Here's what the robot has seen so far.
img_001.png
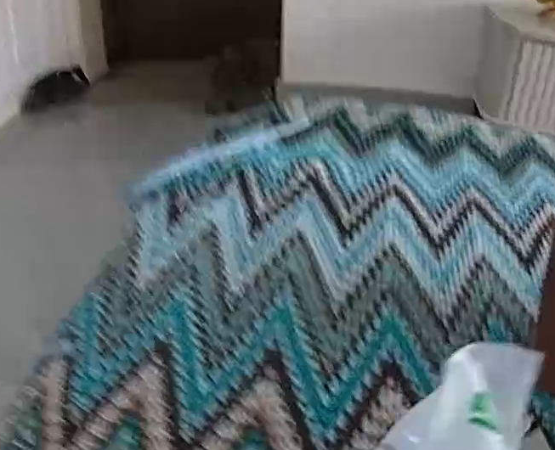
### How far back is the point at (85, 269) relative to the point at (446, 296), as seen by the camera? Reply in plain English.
by 86.4 cm

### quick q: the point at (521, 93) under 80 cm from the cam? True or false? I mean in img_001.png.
false

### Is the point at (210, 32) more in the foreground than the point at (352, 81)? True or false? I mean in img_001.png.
false

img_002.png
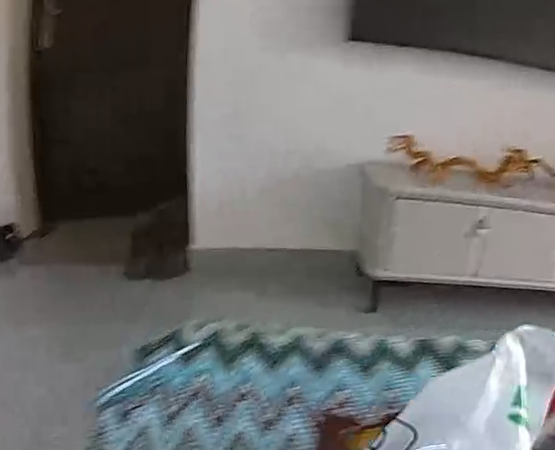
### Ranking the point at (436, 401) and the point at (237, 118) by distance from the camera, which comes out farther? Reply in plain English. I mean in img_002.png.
The point at (237, 118).

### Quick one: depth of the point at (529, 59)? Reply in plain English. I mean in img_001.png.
I'd estimate 115.6 cm.

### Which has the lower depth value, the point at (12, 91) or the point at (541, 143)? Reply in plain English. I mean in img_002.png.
I'd say the point at (541, 143).

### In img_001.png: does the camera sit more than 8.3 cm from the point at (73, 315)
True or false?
true

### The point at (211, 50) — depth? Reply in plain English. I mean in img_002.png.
Looks like 166.9 cm.

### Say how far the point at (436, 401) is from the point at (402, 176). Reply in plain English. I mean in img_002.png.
149.9 cm or so.

